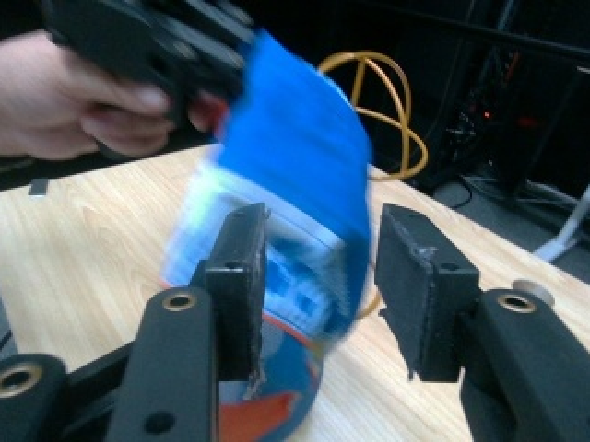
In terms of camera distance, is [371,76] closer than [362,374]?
No

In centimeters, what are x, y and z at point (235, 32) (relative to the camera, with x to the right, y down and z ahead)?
(-2.9, -9.0, 19.0)

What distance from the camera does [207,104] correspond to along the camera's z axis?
18.2 centimetres

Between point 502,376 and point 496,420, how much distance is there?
0.011 meters

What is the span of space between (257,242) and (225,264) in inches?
0.53

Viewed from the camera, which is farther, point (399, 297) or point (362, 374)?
point (362, 374)

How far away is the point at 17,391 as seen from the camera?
0.174ft

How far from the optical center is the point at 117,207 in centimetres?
55.2

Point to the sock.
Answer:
(299, 212)

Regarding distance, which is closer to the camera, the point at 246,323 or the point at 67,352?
the point at 246,323

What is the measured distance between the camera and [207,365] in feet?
0.181

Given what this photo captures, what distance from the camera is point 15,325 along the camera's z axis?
37.5cm

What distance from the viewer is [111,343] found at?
372 mm

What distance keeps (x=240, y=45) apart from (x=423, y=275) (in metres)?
0.156

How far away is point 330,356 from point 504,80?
6.538 ft

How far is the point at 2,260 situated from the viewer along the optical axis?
44.2cm

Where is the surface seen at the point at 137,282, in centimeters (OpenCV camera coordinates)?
(-17.6, 6.9, 44.0)

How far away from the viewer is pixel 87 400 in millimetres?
65
